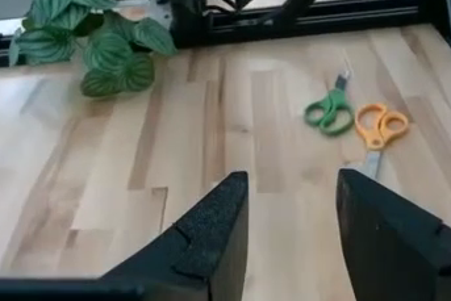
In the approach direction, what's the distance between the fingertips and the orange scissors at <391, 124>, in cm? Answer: 33.4 cm
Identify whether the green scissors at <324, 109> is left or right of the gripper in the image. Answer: right
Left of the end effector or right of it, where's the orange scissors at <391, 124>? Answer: right
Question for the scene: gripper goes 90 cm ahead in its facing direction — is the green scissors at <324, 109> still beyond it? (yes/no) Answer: no
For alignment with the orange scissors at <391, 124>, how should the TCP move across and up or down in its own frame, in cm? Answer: 13.8 cm right and 11.4 cm down
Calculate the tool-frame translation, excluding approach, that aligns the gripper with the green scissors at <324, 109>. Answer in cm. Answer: 7.0 cm right and 11.0 cm down
